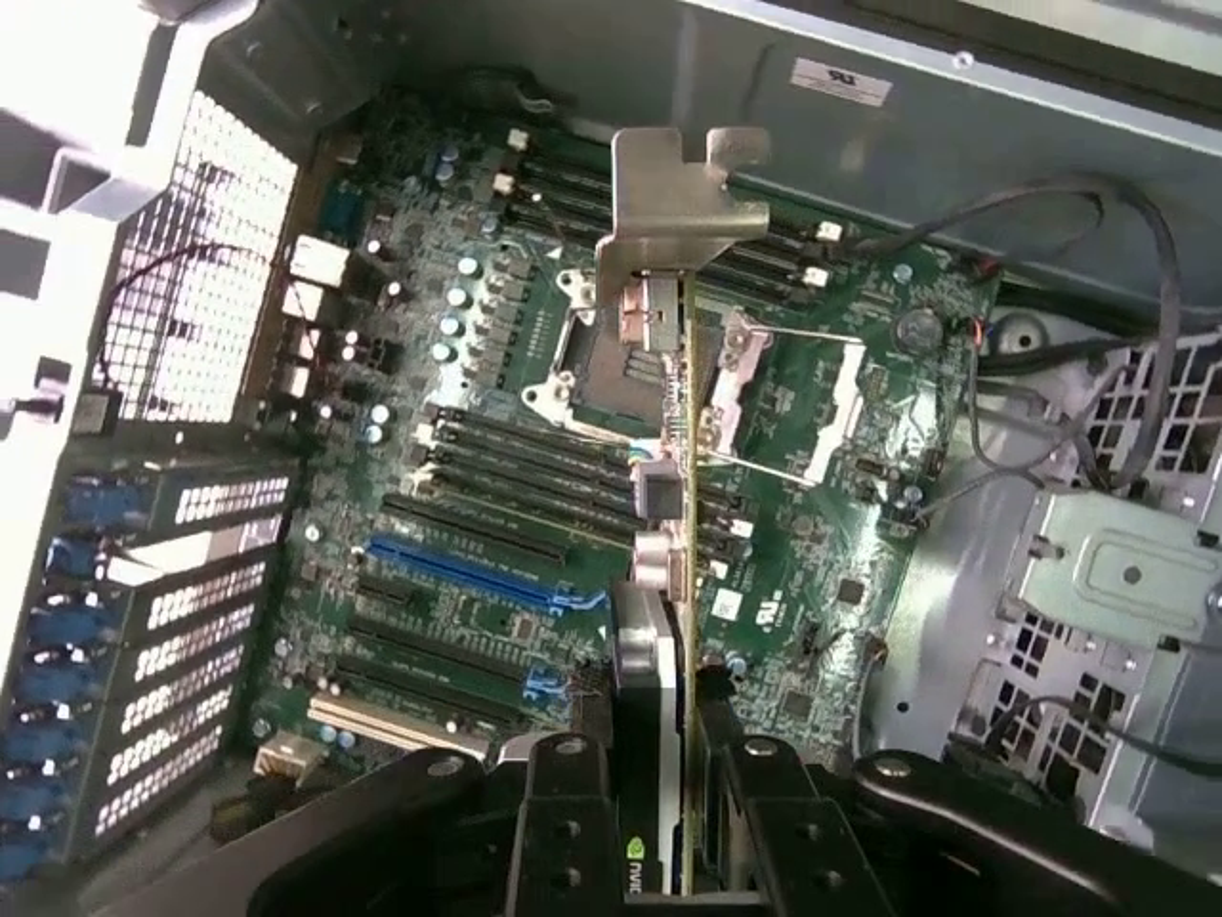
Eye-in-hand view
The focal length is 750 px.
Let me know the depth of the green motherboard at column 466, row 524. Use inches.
13.6in
